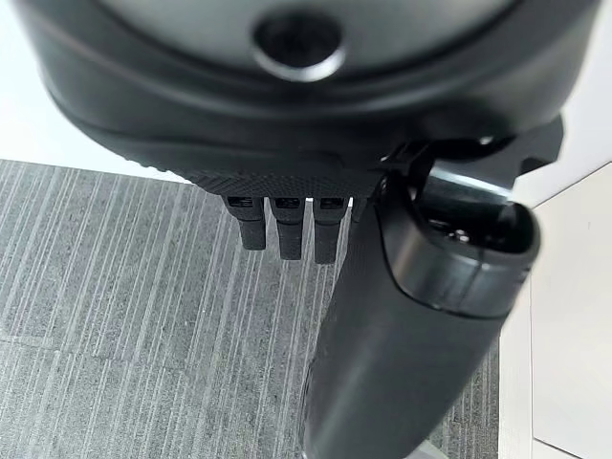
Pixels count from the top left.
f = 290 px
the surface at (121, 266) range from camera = 620 mm
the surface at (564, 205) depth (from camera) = 480 mm
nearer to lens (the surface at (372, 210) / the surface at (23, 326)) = the surface at (372, 210)
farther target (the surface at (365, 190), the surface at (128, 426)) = the surface at (128, 426)
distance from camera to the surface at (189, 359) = 577 mm
